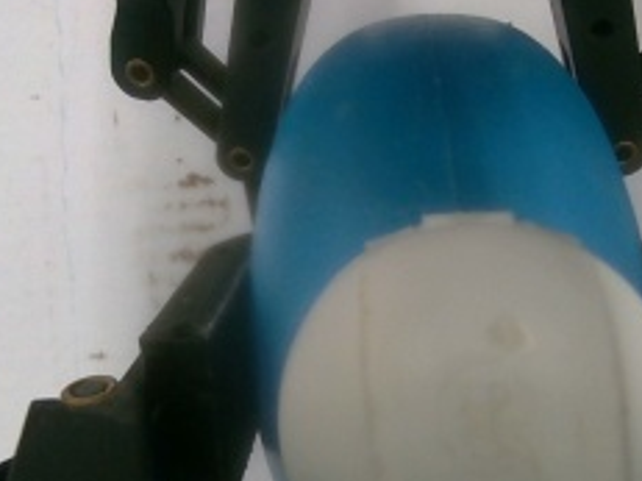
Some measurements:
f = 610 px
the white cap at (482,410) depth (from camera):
49 mm.
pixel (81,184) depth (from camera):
296 mm.
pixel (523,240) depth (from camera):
58 mm.
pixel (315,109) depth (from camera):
78 mm.
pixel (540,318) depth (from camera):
52 mm.
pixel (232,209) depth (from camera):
288 mm.
